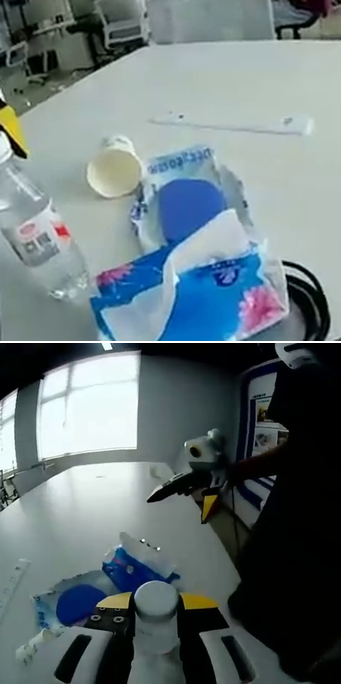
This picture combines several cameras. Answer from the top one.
estimated depth of the spot at pixel 308,90: 0.60 meters
estimated depth of the tissue pack at 183,304: 0.22 meters
estimated depth of the spot at pixel 232,21: 1.23 meters
estimated depth of the spot at pixel 254,295: 0.23 meters
estimated depth of the spot at pixel 335,130: 0.45 meters
estimated depth of the spot at pixel 338,285: 0.25 meters
